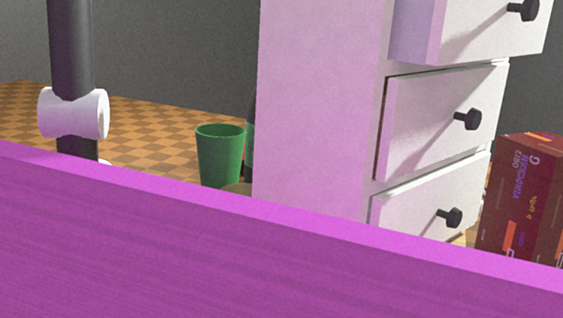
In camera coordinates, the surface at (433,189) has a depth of 61.7 cm.
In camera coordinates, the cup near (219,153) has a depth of 77.7 cm.
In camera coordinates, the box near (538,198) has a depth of 47.3 cm.
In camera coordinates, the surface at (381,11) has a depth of 46.4 cm.
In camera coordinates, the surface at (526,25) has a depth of 58.5 cm.
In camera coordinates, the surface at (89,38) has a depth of 75.1 cm.
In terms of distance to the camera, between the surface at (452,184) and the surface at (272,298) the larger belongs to the surface at (452,184).
